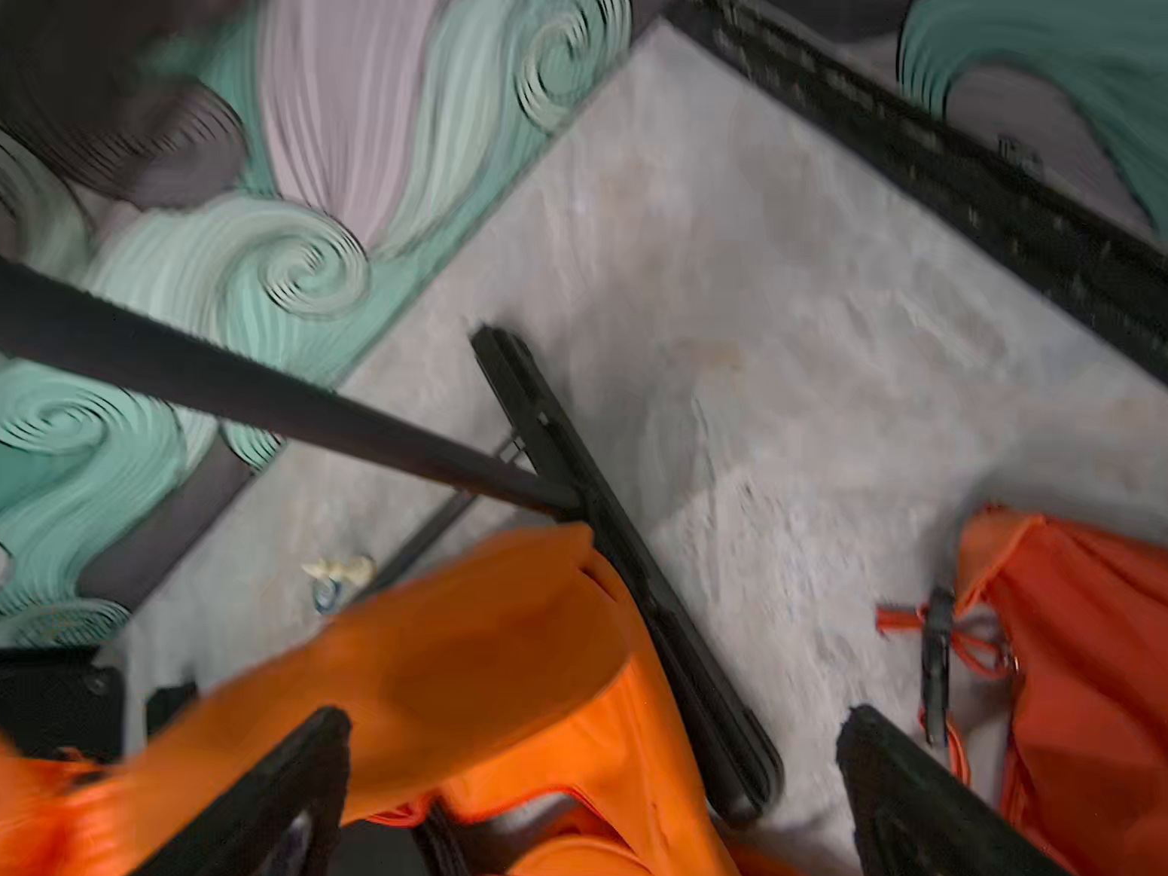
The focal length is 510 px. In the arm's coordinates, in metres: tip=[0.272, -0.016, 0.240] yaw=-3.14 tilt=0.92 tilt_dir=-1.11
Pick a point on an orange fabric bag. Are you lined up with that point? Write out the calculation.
Orange fabric bag: pixel (1150, 748)
Where the gripper would land if lowered vertically: (795, 669)
Gap right in the picture ≈ 0.129 m
Gap up in the picture ≈ -0.019 m
Picture right, in the arm's axes = (cos(yaw), sin(yaw)) = (cos(-3.14), sin(-3.14)) = (-1.000, -0.002)
Picture up, in the arm's axes = (-sin(yaw), cos(yaw)) = (0.002, -1.000)
Move = gap right × picture right + gap up × picture up = 0.129 × (-1.000, -0.002) + (-0.019) × (0.002, -1.000) = (-0.129, 0.019) m
Target = tip + move = (0.272, -0.016) + (-0.129, 0.019) = (0.143, 0.003) m
Distance to move = √((-0.129)² + 0.019²) = 0.130 m
Lined up (within 0.02 m)? 0.130 ≥ 0.02, so no
